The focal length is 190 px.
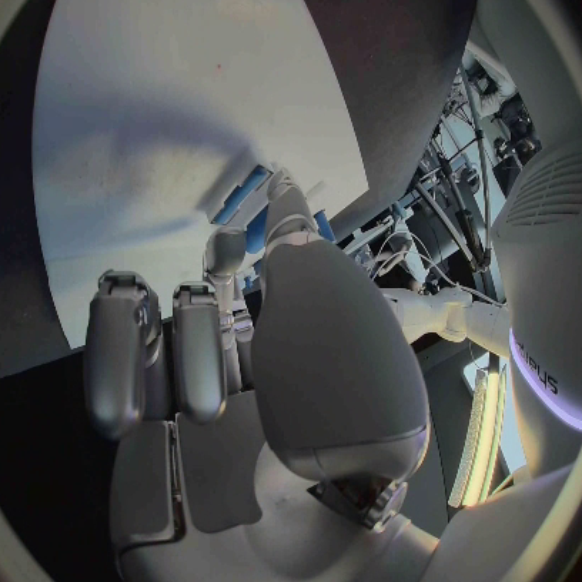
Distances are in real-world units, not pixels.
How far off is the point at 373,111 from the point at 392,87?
26mm

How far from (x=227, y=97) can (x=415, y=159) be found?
394 millimetres

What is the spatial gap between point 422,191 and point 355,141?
554mm

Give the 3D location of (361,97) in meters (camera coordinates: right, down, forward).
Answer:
(0.058, -0.118, 0.114)

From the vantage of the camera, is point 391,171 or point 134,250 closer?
point 134,250

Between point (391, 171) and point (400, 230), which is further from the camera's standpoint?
point (400, 230)

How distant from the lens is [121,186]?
71 millimetres

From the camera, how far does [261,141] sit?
0.355 feet

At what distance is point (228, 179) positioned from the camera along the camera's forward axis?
0.122 metres

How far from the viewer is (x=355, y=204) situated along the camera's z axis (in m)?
0.379

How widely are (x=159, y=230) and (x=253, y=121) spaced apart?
0.094 m

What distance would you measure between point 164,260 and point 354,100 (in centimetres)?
20.1

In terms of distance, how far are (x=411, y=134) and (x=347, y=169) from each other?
0.120 m

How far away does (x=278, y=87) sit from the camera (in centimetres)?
7.9

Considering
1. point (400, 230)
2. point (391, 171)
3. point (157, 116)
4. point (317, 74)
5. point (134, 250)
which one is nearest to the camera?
point (157, 116)

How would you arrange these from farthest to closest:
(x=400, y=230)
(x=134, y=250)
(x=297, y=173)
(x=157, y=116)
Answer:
(x=400, y=230), (x=297, y=173), (x=134, y=250), (x=157, y=116)

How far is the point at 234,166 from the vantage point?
0.115 m

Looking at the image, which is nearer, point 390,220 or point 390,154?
point 390,154

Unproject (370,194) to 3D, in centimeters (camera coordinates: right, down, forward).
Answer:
(16.8, -15.8, 36.4)

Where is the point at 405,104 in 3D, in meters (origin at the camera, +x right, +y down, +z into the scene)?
(0.124, -0.150, 0.143)

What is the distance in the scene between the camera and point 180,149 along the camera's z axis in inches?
3.10

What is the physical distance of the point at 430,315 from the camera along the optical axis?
0.430m

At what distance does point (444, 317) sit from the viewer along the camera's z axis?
0.435 m
